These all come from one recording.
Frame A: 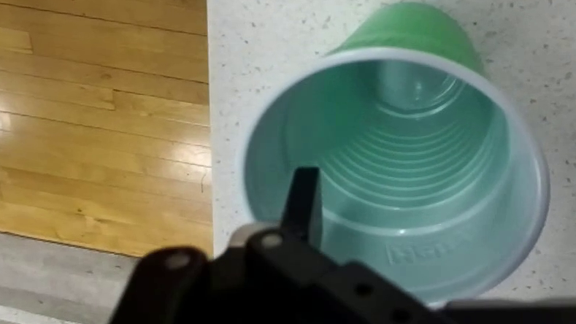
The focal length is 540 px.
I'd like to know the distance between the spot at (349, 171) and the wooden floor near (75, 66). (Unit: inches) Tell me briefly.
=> Just about 47.3 inches.
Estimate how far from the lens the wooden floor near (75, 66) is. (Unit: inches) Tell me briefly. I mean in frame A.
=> 50.3 inches or so.
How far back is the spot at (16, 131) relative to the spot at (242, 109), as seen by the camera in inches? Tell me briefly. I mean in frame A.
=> Just about 44.3 inches.
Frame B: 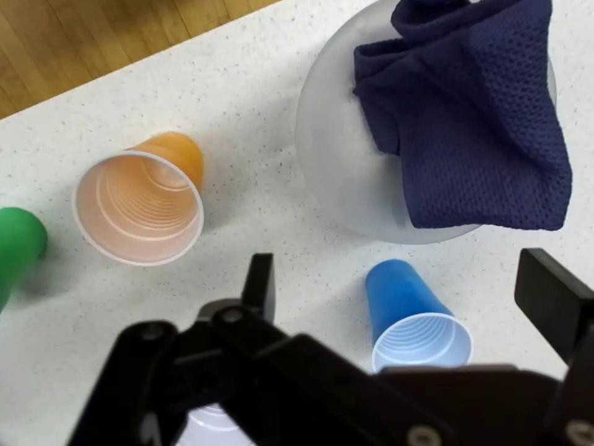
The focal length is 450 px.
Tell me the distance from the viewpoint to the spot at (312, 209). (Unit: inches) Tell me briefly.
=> Estimated at 18.3 inches.
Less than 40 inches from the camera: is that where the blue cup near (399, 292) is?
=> yep
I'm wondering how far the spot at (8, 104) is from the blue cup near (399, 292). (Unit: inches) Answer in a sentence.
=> I get 47.4 inches.
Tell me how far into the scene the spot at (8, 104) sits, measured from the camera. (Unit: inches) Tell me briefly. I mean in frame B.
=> Maybe 47.2 inches.
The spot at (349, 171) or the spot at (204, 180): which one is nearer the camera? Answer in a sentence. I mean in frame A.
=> I'd say the spot at (349, 171).
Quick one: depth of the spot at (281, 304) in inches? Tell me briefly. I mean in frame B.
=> About 20.1 inches from the camera.
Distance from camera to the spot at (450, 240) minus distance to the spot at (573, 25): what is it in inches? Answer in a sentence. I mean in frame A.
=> Depth difference is -1.4 inches.
